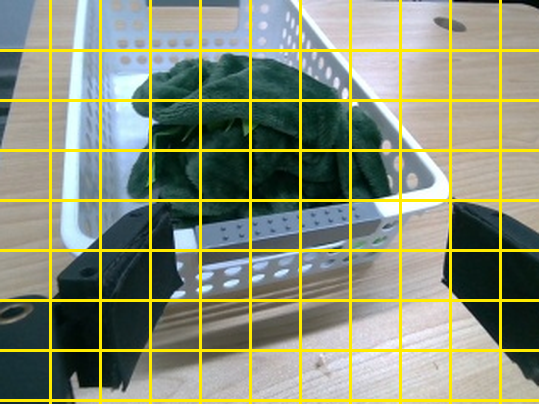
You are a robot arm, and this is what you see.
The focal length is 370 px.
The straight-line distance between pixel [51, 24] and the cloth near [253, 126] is 13.1 inches.
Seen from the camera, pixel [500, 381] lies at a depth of 7.6 inches.
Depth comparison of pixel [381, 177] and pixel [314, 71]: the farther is pixel [314, 71].
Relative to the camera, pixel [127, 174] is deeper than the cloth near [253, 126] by 2.6 inches.
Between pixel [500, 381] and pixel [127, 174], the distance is 10.1 inches.
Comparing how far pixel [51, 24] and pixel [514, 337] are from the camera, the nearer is pixel [514, 337].
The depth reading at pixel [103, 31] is 11.8 inches.
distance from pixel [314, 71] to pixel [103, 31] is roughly 7.0 inches
